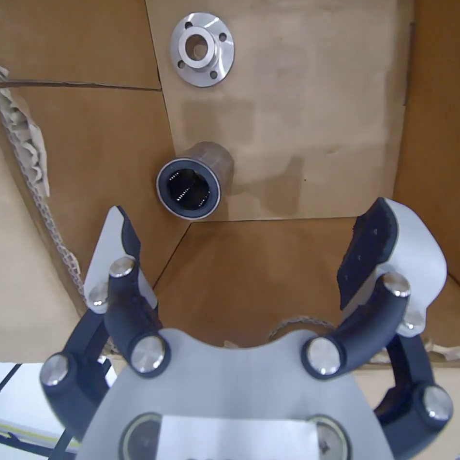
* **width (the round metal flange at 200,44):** 5.4cm
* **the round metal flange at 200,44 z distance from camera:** 18.9cm
